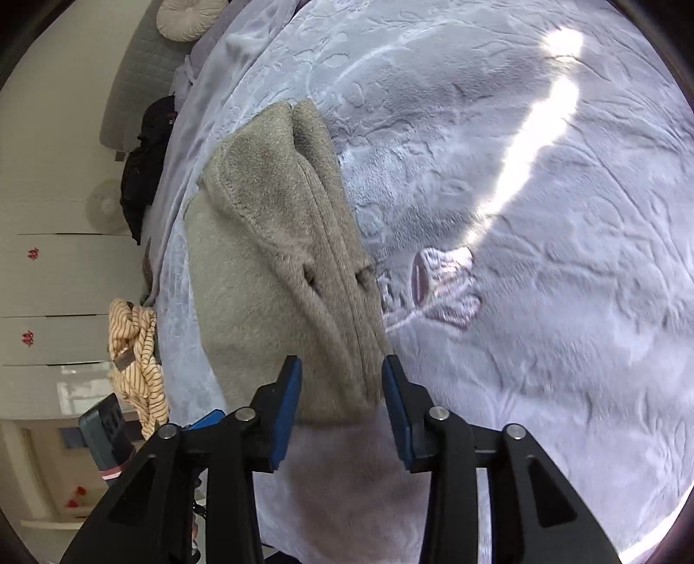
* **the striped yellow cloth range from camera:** 66.4 centimeters
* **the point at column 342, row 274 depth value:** 14.8 centimeters
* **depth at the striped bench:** No striped bench visible
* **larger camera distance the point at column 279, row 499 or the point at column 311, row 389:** The point at column 279, row 499
